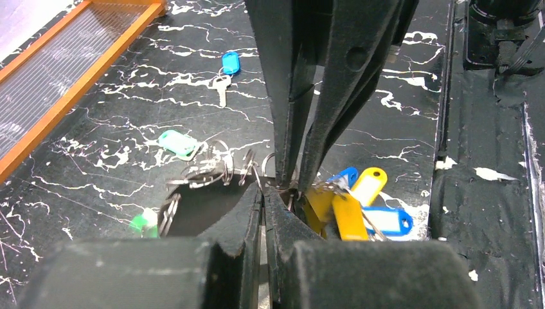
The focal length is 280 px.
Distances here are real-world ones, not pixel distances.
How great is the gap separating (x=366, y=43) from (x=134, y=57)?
1.377ft

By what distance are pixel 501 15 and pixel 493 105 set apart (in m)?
0.12

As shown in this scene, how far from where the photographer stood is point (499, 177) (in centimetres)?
23.5

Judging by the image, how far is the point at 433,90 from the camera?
0.29 meters

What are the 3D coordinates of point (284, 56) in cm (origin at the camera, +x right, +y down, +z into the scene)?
(0.7, -4.1, 11.4)

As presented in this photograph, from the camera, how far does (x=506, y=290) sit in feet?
0.63

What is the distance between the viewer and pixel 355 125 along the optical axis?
286 millimetres

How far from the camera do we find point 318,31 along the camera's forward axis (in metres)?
0.13

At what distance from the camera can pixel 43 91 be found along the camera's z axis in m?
0.40

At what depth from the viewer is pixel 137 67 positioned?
0.41 m

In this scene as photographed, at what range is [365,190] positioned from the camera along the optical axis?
235 millimetres

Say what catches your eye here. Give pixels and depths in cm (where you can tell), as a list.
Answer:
- keyring [256,171]
- teal tag [176,143]: 31.0 cm
- blue-tagged key [227,70]: 36.0 cm

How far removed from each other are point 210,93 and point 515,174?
32.0 cm

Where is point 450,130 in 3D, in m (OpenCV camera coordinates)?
(0.178, -0.026, 0.268)

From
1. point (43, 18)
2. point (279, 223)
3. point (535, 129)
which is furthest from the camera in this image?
point (43, 18)

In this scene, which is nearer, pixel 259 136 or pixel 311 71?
pixel 311 71

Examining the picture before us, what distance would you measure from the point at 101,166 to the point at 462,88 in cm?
40.6
